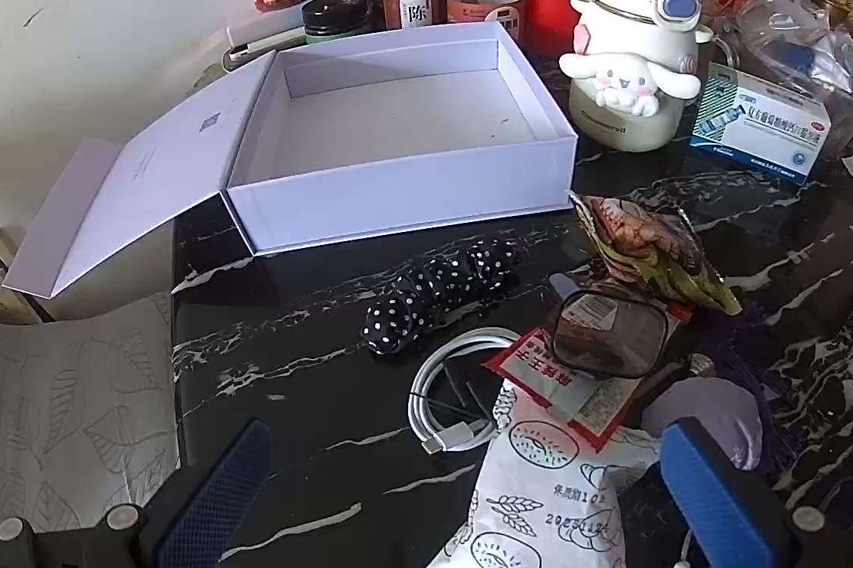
Would the polka-dot scrunchie need a longer hook than the white packet seen at (540, 540) to pull it in to the camera? Answer: yes
If the box lid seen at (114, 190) were turned to face toward the polka-dot scrunchie, which way would it face in the image, left or right? Answer: right
With a barrier placed midway between the box lid and the polka-dot scrunchie, which side of it in the image, right or left, would the arm reach to grab the box lid? Answer: left
